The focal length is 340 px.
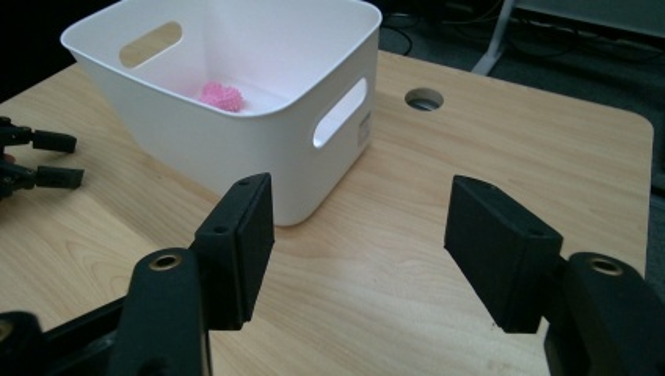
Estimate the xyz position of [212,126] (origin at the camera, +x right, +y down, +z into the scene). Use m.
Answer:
(-0.084, -0.043, 0.239)

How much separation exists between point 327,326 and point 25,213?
35.0cm

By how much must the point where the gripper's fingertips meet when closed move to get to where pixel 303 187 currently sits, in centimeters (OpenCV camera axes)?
(-3.3, -0.7, 17.5)

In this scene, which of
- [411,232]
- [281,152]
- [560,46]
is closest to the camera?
[281,152]

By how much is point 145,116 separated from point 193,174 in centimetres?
7.5

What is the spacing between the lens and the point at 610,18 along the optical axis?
1.31 metres

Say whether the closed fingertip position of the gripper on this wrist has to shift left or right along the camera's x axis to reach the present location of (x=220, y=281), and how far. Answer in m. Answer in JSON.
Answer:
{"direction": "left", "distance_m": 0.033}

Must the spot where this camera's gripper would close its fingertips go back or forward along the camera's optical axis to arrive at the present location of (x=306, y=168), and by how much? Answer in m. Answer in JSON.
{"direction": "forward", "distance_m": 0.161}

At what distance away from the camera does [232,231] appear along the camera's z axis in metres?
0.07

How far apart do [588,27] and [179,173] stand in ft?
6.94

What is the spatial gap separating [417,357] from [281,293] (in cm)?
12.0

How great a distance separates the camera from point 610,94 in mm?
1431

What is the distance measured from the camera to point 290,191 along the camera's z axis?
281 mm

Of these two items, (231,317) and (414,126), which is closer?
(231,317)

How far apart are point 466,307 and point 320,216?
6.01 inches

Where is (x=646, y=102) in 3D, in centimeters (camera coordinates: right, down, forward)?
(129.0, -34.9, 138.8)

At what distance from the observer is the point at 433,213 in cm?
33.5

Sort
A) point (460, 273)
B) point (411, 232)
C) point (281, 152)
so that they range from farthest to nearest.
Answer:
point (411, 232) > point (460, 273) > point (281, 152)

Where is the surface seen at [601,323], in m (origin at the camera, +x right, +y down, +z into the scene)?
(0.042, 0.021, 0.053)

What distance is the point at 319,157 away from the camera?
0.28m

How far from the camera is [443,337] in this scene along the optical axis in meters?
0.26

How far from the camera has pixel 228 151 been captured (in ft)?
0.85

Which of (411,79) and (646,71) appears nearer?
(411,79)

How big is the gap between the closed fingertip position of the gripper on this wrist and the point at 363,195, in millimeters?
242

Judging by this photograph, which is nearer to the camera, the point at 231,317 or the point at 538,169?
the point at 231,317

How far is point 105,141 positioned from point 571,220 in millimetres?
535

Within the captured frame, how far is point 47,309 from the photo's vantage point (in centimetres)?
29.7
